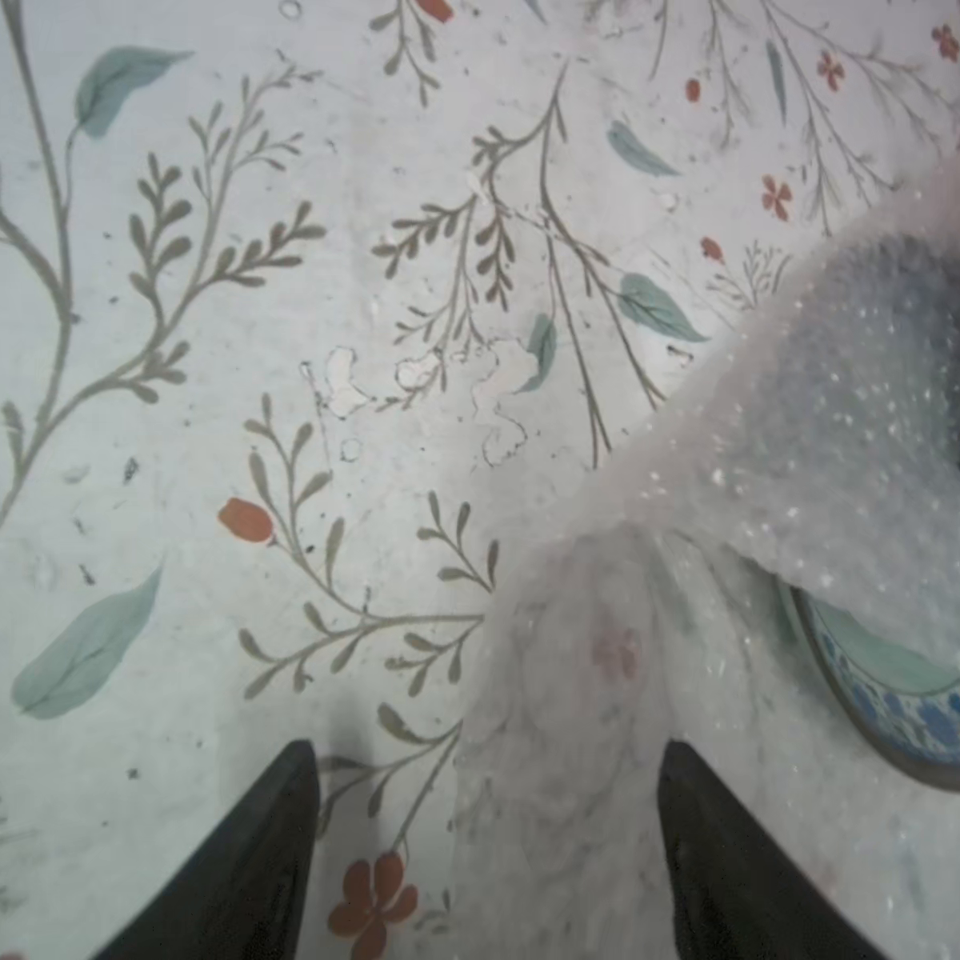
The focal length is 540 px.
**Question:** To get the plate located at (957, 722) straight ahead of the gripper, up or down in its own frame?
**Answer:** Down

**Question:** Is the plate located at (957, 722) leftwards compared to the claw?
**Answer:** No

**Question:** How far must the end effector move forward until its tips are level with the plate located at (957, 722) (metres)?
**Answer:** 0.053 meters

